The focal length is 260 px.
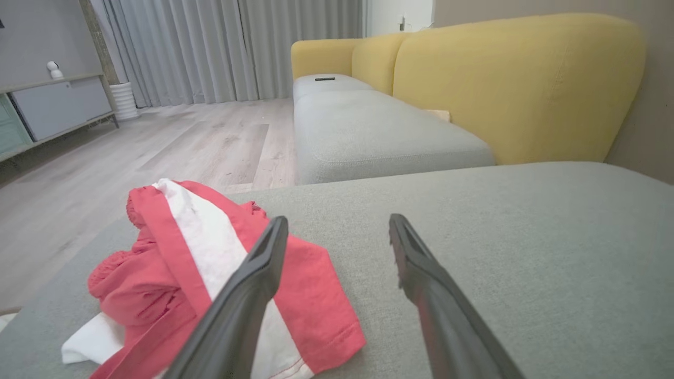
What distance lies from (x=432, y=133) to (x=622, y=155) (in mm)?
553

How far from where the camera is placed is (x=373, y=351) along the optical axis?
0.21m

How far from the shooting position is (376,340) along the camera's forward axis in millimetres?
217

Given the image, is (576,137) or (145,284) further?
(576,137)

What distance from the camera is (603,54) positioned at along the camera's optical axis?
57.5cm

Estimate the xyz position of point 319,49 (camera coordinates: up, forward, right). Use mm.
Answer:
(1565, 2625, -184)

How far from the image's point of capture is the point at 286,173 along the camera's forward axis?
1401mm

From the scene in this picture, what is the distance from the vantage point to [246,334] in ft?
0.21

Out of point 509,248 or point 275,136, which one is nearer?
point 509,248

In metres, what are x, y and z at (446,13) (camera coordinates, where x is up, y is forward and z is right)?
(1.142, 1.518, 0.665)

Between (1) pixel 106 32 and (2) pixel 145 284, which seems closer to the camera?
(2) pixel 145 284

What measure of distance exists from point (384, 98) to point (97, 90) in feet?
8.41

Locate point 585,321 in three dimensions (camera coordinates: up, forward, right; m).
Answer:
(-0.109, 0.221, 0.226)

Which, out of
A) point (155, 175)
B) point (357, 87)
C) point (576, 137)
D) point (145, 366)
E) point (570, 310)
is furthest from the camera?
point (357, 87)

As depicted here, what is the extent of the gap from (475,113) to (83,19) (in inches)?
147.36

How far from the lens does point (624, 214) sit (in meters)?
0.35

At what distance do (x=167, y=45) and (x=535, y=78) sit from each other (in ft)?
12.88

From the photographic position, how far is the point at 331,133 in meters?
0.81

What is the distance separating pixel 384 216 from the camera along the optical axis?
14.21 inches

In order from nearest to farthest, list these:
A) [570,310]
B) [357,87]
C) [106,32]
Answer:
[570,310] → [357,87] → [106,32]

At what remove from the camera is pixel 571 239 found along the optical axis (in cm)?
30.8

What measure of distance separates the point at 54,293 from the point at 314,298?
0.33 meters

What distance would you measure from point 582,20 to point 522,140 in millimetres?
308
